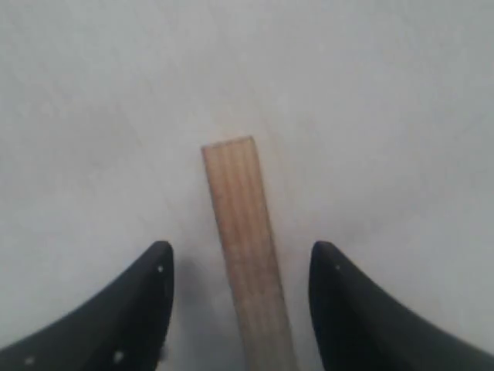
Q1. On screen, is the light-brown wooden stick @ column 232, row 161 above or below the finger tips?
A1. above

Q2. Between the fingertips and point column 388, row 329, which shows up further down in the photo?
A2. point column 388, row 329

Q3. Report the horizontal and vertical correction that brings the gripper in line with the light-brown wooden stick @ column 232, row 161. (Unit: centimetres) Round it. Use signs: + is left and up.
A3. [0, 3]

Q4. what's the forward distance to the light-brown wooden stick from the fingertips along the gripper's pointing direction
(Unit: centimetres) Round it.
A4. 2

